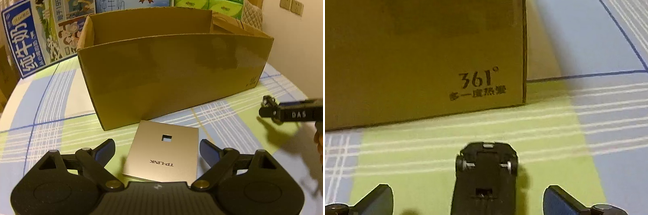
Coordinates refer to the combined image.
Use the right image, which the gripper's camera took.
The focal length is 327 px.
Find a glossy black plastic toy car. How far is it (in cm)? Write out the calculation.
Position in the image: (484, 203)
Endpoints: (451, 200), (516, 205)
Apparent size = √((516 − 451)² + (205 − 200)²) = 65 px
Physical size ≈ 3.1 cm
Depth = focal length × physical size ÷ apparent size = 327 × 3.1 ÷ 65 = 15.6 cm
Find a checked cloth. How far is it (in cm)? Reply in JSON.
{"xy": [621, 116], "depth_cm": 20.6}
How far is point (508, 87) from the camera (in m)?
0.211
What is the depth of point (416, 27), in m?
0.173
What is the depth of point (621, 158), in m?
0.182
